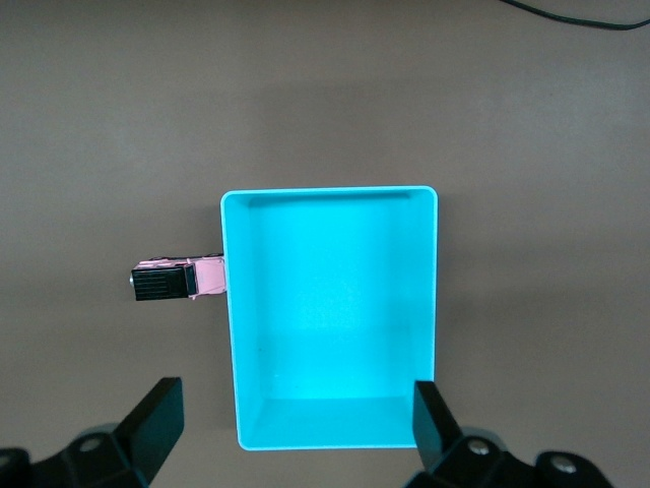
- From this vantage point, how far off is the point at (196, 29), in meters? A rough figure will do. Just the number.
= 0.49
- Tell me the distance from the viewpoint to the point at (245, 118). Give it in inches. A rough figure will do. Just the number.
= 20
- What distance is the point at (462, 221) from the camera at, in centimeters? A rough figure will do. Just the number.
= 51
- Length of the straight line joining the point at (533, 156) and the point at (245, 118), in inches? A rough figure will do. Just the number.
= 15
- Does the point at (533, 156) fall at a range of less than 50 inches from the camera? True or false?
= True
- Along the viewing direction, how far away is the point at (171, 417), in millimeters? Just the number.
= 140
